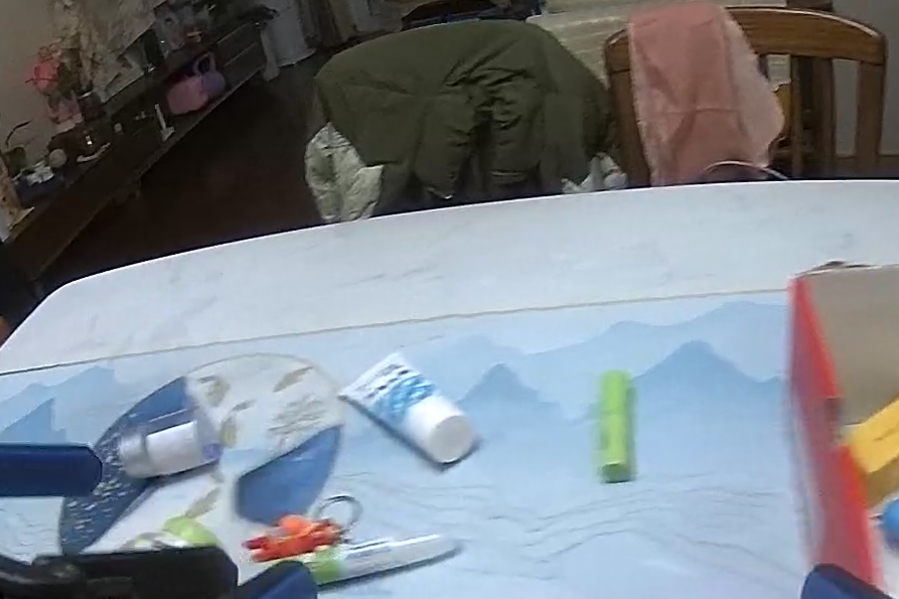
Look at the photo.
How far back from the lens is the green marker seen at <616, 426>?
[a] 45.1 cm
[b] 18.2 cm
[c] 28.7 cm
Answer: a
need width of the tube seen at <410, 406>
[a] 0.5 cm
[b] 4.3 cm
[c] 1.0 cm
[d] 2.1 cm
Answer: b
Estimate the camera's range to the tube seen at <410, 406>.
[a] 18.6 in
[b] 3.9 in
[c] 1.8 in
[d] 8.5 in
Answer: a
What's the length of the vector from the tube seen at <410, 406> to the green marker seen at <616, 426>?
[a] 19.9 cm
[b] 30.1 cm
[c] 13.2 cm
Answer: c
